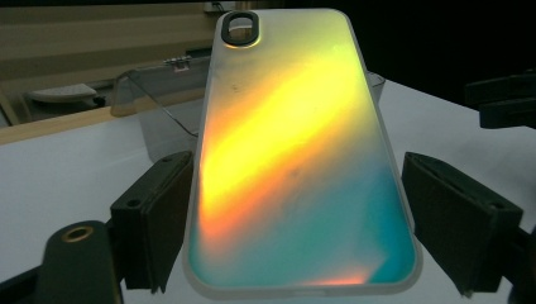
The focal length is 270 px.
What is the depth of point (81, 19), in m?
1.098
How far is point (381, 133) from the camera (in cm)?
10.0
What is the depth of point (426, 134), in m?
0.400
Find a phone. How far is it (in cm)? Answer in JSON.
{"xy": [300, 224], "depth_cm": 8.2}
